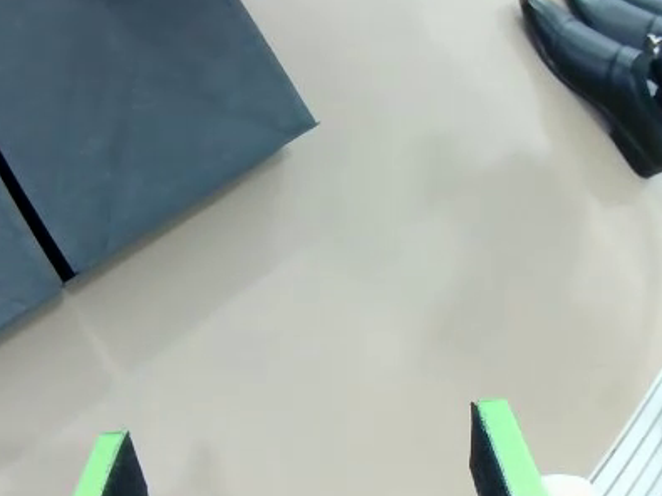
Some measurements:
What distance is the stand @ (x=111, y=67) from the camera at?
38.3 cm

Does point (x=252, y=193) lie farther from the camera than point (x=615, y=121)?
no

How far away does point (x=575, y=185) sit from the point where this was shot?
62.7 cm

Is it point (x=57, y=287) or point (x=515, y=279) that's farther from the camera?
point (x=515, y=279)

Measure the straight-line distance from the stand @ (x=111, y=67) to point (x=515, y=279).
39.2 cm

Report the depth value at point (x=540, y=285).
56.1 cm

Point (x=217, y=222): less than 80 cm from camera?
yes

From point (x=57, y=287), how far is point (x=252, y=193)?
18.6 cm

